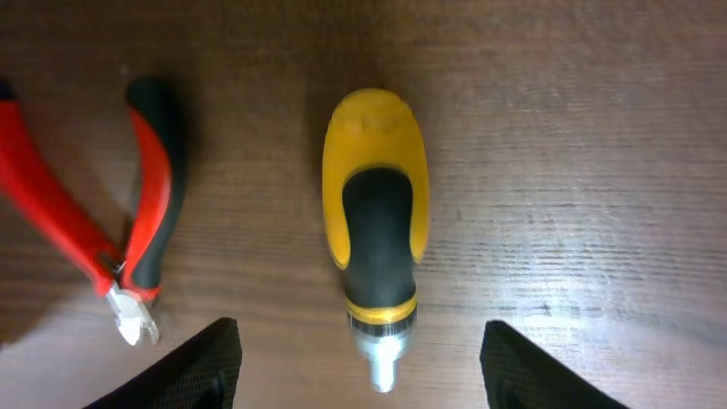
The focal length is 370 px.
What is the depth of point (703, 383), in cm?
14.1
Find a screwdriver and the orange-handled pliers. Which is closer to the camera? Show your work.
Screwdriver: pixel (375, 158), depth ≈ 9.2 cm
Orange-handled pliers: pixel (125, 280), depth ≈ 13.8 cm
Depths: 9.2 < 13.8
Answer: screwdriver
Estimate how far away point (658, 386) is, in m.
0.143
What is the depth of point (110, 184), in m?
0.135
